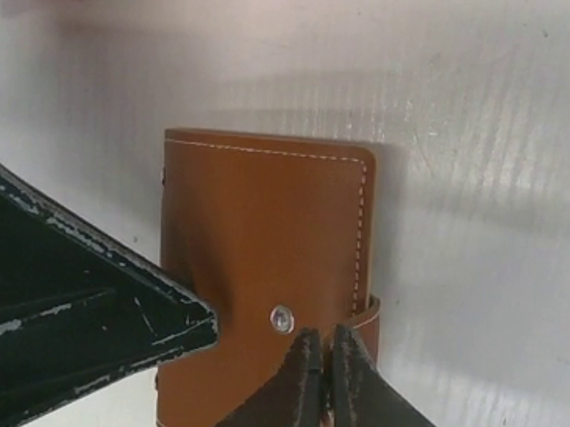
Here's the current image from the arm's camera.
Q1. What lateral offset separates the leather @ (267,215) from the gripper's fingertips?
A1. Left by 0.7 inches.

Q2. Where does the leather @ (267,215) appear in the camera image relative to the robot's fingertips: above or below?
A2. Above.

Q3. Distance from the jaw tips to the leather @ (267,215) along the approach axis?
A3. ~1.8 inches.

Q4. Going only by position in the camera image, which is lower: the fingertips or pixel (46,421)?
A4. Pixel (46,421).

